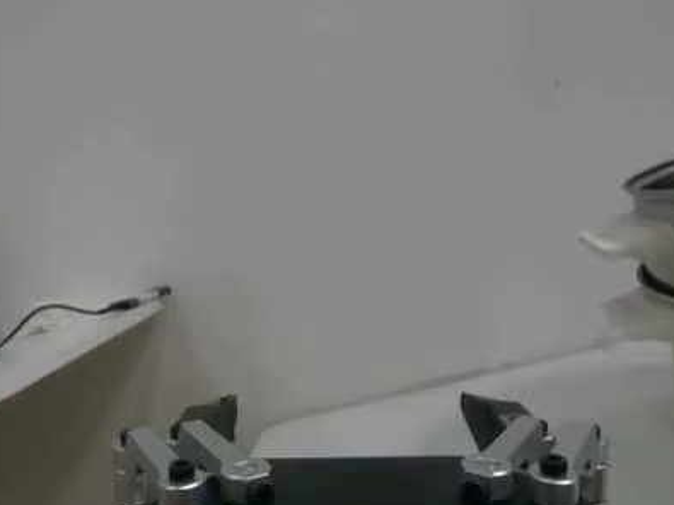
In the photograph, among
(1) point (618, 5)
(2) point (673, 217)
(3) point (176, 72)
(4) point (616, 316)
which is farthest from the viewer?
(3) point (176, 72)

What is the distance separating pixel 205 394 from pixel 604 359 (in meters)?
0.52

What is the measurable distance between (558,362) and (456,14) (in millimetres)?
435

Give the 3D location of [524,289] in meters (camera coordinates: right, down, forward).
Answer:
(0.235, 0.046, 0.708)

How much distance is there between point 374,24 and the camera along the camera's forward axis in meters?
0.68

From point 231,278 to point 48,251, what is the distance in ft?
0.86

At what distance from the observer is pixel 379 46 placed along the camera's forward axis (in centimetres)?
68.5

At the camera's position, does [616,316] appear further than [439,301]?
No

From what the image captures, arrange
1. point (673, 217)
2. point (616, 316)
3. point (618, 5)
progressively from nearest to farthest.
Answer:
point (673, 217)
point (616, 316)
point (618, 5)

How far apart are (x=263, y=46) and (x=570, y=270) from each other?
0.47m

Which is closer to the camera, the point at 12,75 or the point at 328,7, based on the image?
the point at 328,7

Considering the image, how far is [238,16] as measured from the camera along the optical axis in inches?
27.47

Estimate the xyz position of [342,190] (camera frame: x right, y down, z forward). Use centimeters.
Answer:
(0.6, -7.8, 71.3)

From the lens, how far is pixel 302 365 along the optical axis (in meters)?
0.75

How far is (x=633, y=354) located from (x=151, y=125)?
2.158 ft

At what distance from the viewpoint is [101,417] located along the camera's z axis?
31.06 inches

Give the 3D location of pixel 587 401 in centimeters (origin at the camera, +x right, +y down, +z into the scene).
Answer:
(25.7, 15.3, 57.4)

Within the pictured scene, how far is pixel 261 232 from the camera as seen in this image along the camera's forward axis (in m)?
0.73

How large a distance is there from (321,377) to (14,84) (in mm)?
568

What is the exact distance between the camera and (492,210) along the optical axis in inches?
27.49

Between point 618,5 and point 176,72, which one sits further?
point 176,72

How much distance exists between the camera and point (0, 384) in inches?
17.92

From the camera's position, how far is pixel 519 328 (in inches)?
28.13
